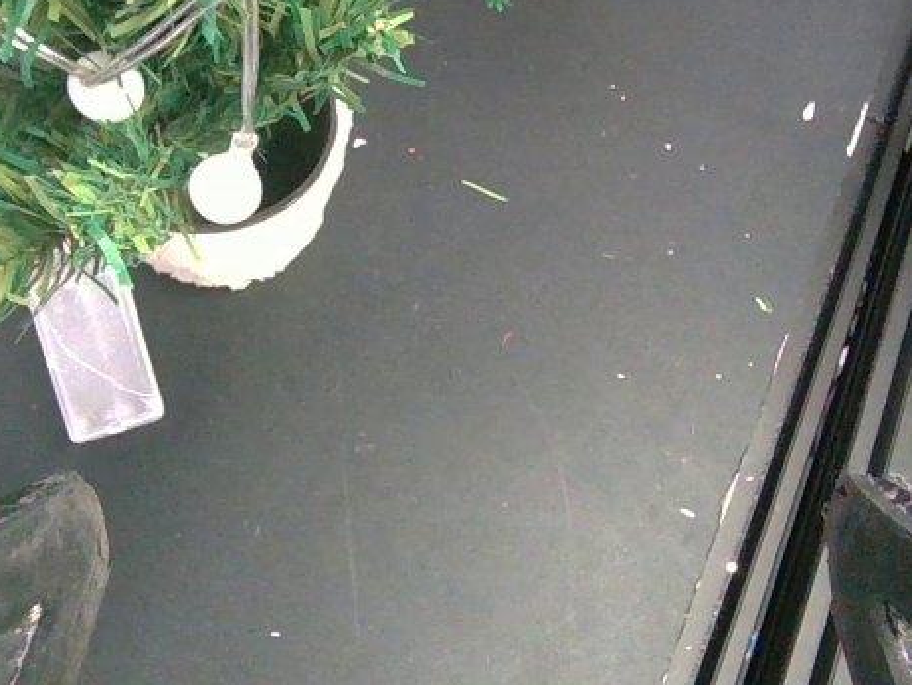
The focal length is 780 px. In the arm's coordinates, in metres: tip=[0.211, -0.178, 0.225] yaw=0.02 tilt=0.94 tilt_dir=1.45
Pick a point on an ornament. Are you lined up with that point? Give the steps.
Ornament: pixel (228, 189)
Spot straight below the gripper: (358, 608)
Offset right in the picture ≈ -0.045 m
Offset up in the picture ≈ 0.075 m
Picture right, in the arm's axes = (cos(yaw), sin(yaw)) = (cos(0.02), sin(0.02)) = (1.000, 0.020)
Picture up, in the arm's axes = (-sin(yaw), cos(yaw)) = (-0.020, 1.000)
Move = offset right * picture right + offset up * picture up = -0.045 * (1.000, 0.020) + 0.075 * (-0.020, 1.000) = (-0.046, 0.074) m
Goal = tip + move = (0.211, -0.178) + (-0.046, 0.074) = (0.165, -0.104) m
Length of the move = sqrt((-0.046)^2 + 0.074^2) = 0.087 m
Lined up (within 0.02 m)? 0.087 >= 0.02, so no
